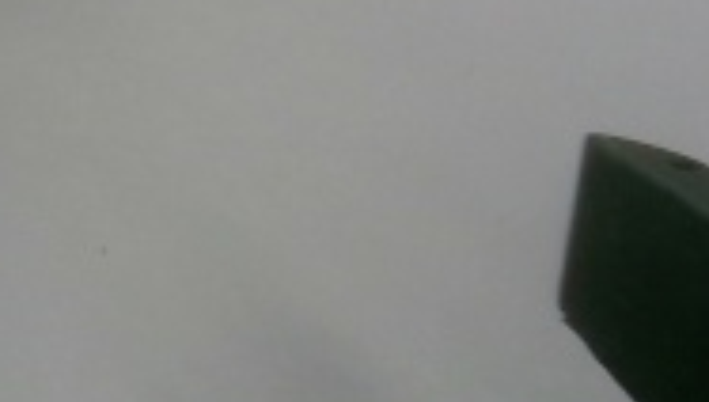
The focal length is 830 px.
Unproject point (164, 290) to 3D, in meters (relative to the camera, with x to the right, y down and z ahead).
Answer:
(-0.050, 0.024, 0.217)

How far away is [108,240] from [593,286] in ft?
0.516

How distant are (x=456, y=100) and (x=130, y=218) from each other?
10.5cm

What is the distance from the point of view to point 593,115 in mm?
259

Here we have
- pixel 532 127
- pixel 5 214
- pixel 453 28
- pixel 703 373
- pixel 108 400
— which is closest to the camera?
pixel 703 373

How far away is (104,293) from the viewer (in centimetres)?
21.5

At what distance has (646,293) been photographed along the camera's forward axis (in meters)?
0.093

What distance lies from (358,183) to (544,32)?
0.087 metres

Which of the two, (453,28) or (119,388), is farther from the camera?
(453,28)

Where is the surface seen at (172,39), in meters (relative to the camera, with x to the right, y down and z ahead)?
(-0.062, -0.055, 0.273)

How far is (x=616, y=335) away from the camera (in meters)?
0.097

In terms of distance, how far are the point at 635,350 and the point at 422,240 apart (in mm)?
136

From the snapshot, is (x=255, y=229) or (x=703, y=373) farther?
(x=255, y=229)

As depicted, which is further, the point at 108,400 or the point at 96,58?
the point at 96,58

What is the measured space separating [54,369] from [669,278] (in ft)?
0.518

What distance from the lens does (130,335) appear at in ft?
0.686

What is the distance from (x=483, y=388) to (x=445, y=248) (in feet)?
0.127

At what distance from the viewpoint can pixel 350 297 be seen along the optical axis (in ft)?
0.719

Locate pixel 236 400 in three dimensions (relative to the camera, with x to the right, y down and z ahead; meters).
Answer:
(-0.029, 0.047, 0.201)

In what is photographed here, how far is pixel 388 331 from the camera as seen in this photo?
21.4 cm

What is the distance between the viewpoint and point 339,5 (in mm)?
286

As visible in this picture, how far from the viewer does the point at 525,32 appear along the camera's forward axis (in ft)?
0.917

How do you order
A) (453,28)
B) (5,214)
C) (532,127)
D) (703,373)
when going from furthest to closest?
(453,28), (532,127), (5,214), (703,373)
